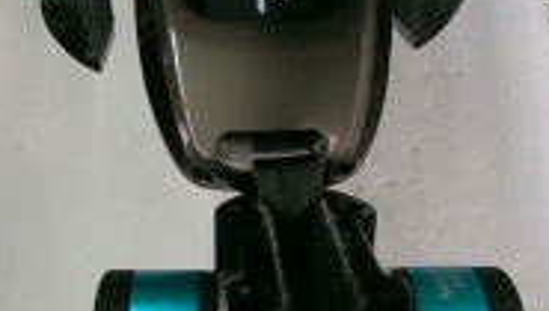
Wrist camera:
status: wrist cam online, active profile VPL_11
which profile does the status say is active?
The active profile is VPL_11.

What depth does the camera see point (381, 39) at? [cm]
9.7 centimeters

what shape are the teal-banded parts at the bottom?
cylindrical, like short tubes

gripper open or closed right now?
Can't tell from this view, as no jaws can be clearly made out.

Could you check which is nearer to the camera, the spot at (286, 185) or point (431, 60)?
the spot at (286, 185)

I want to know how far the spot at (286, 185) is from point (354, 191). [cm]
15.3 centimeters

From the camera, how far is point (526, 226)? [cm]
24.0 centimeters

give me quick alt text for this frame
A glossy dark device with a black mount and teal-banded parts below it, against a pale surface.

